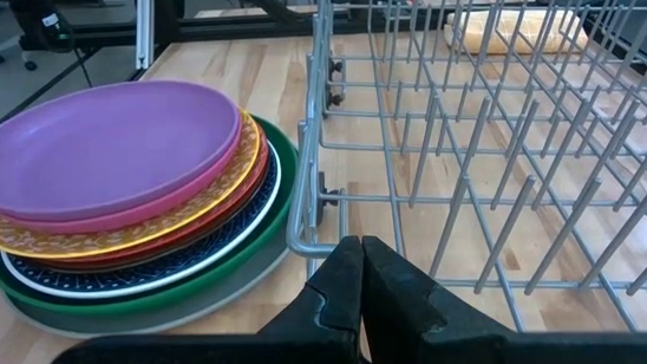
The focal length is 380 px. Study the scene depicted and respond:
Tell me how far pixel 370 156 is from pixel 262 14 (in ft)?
1.596

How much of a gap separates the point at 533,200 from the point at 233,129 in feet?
0.864

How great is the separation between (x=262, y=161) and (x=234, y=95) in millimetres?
260

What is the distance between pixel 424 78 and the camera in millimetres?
525

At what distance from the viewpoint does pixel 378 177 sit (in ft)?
1.233

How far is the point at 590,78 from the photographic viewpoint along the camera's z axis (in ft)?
1.636

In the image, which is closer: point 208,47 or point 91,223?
point 91,223

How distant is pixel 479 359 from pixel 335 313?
0.029 metres

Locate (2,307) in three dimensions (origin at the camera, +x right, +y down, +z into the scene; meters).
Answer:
(-0.240, 0.094, 0.292)

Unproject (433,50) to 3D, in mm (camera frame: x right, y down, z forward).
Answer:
(165, -196, 570)

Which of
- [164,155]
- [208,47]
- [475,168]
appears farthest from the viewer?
[208,47]

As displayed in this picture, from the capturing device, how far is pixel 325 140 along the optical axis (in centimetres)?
43.3

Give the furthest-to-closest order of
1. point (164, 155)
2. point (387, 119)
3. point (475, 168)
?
point (387, 119) → point (475, 168) → point (164, 155)

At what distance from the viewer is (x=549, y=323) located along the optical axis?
0.804ft

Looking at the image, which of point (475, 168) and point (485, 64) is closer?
point (475, 168)

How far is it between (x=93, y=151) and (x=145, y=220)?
0.362ft

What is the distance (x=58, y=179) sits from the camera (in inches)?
11.71

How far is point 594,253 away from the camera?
0.285 metres

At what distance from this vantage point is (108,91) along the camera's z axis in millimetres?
372

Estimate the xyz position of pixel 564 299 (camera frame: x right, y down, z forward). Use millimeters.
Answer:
(166, 81, 257)

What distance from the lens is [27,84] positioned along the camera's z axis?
290.8 centimetres

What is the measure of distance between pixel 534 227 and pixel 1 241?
0.383 m

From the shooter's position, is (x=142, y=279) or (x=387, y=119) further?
(x=387, y=119)
